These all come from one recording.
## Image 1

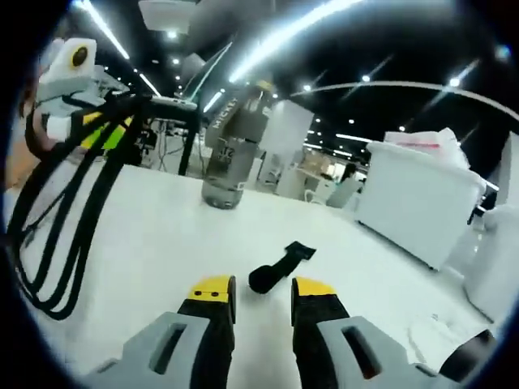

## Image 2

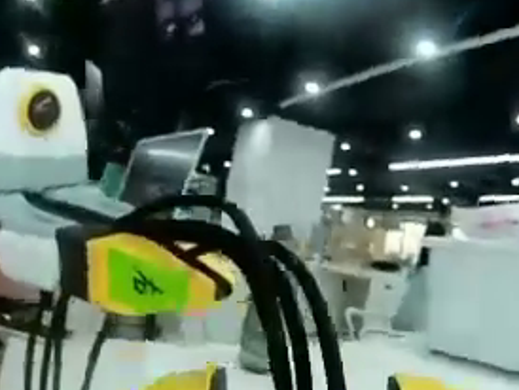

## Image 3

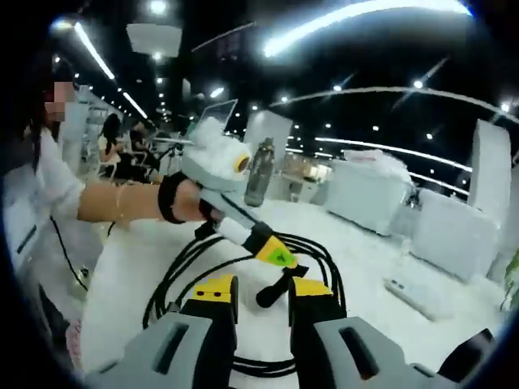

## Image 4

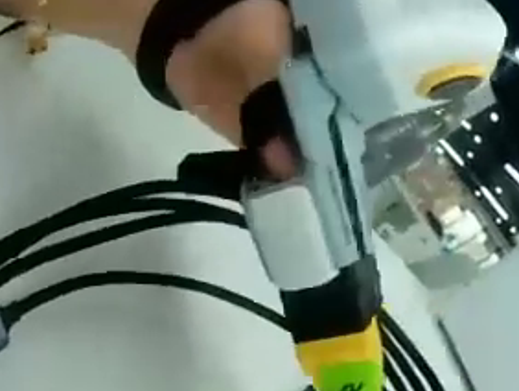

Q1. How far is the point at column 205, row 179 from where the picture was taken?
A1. I'd say 145mm.

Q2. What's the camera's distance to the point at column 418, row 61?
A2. Looks like 112mm.

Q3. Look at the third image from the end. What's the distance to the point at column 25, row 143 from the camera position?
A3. The camera is 177mm from the point at column 25, row 143.

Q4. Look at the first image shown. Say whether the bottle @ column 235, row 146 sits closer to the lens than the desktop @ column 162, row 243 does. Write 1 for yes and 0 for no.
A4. 0

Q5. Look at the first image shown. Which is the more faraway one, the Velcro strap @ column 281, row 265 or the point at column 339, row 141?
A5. The point at column 339, row 141, by depth.

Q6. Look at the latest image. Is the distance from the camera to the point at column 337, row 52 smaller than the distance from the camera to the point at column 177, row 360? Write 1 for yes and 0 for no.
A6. 1

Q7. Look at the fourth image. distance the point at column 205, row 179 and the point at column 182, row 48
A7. About 51mm.

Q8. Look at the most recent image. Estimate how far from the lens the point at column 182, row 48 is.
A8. It's about 138mm away.

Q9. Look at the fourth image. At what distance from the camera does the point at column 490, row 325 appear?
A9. The camera is 660mm from the point at column 490, row 325.

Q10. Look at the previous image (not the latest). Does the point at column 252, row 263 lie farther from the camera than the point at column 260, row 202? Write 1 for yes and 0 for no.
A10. 0

